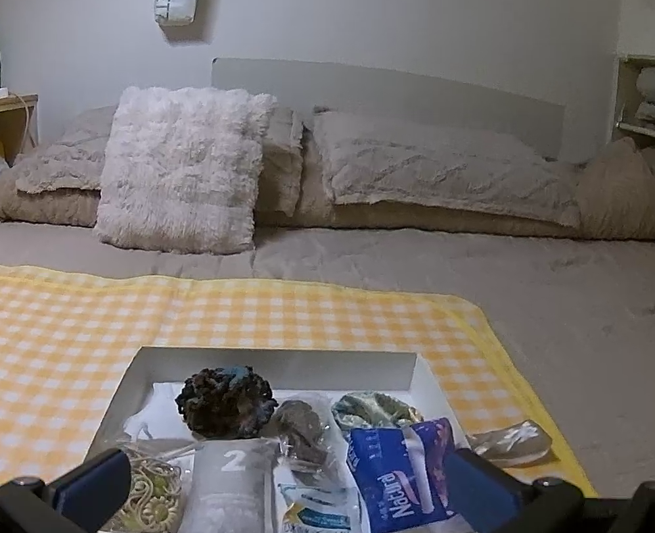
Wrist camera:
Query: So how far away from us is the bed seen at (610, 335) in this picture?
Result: 739 millimeters.
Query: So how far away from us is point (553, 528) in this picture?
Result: 67 millimeters.
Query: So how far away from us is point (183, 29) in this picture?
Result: 1300 millimeters.
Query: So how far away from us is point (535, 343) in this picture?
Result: 702 millimeters.
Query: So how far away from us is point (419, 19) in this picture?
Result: 1374 millimeters.
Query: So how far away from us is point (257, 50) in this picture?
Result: 1357 millimeters.
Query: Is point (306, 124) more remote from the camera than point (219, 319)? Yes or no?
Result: Yes.
